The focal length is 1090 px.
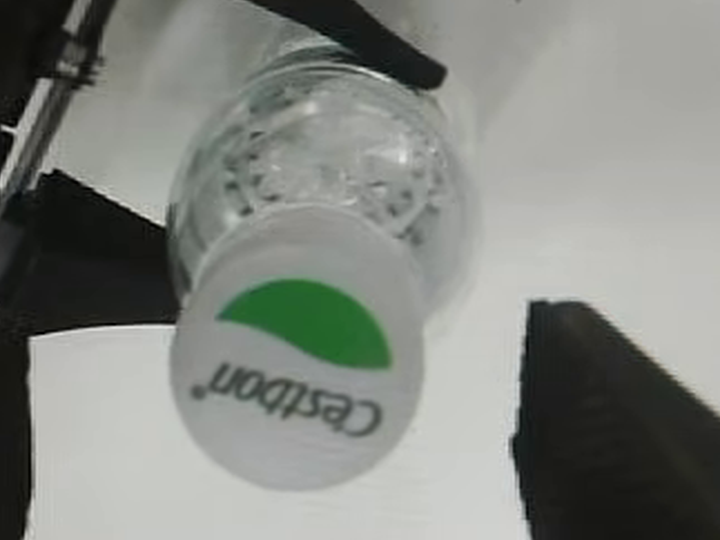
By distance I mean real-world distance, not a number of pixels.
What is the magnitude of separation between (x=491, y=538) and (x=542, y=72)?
151mm

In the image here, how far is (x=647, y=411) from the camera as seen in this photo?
0.318 ft

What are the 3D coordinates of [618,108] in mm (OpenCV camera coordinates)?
(76, -48, 323)

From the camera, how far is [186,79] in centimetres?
29.0

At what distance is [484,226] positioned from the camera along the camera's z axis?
0.335 m

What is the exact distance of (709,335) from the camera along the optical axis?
0.344 m

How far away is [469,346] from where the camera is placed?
34.7 centimetres

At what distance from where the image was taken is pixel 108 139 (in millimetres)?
296

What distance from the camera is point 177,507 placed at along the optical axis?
0.367m

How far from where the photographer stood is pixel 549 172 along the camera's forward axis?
330mm

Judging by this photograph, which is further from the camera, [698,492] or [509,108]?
[509,108]

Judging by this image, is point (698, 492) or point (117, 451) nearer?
point (698, 492)

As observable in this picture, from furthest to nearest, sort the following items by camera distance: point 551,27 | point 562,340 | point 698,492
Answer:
point 551,27 > point 562,340 > point 698,492

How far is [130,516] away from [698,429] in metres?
0.300

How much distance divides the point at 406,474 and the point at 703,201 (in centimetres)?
12.5

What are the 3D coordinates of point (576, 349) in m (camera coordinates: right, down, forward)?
(0.021, 0.007, 0.107)

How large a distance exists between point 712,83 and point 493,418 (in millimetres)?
121
